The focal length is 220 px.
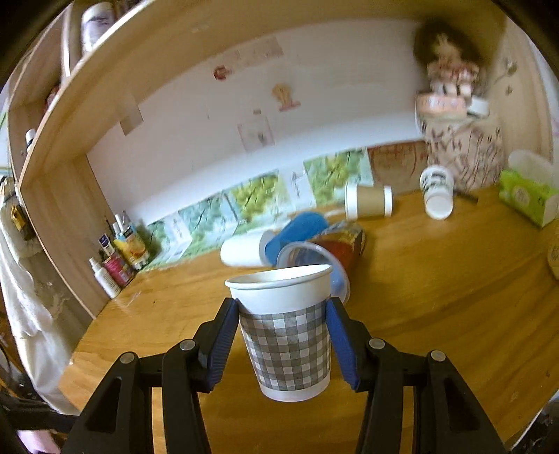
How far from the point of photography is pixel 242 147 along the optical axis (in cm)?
45.5

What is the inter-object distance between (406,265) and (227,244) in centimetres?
28.0

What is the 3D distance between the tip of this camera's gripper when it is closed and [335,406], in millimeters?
111

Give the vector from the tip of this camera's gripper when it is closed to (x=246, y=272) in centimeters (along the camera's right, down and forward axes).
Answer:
(-6.2, 0.8, 23.2)

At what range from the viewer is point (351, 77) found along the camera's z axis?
34.6cm

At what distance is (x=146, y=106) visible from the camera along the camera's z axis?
0.39 m

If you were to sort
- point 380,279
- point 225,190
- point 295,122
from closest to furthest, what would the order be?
1. point 380,279
2. point 295,122
3. point 225,190

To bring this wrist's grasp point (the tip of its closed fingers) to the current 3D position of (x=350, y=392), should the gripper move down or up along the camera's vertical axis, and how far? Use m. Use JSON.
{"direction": "down", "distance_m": 0.091}

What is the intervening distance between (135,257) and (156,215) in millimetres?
143

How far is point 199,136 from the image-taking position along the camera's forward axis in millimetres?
440

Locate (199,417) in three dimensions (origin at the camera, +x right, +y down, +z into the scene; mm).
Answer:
(-25, 51, 46)

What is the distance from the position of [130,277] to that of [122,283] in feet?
0.10

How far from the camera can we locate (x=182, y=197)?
525mm

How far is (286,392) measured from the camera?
0.363ft

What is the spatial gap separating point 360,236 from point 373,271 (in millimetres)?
49

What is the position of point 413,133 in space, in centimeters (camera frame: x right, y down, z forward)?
(31.3, -27.2, 39.6)

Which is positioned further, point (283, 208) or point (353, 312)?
point (283, 208)

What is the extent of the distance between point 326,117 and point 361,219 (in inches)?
9.40

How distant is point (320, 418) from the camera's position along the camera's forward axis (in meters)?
0.14

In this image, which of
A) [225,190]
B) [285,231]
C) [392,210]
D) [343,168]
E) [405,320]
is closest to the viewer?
[405,320]

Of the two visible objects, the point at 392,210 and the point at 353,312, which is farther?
the point at 392,210

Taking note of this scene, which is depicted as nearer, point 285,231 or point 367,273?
point 367,273

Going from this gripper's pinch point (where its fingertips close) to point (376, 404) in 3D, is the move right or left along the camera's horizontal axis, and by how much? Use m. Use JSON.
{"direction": "right", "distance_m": 0.027}

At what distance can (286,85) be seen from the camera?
1.219ft

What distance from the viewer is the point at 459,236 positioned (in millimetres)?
245

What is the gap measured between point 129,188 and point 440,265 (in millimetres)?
750

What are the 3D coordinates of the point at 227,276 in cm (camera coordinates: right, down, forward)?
(-9.8, 5.2, 37.1)
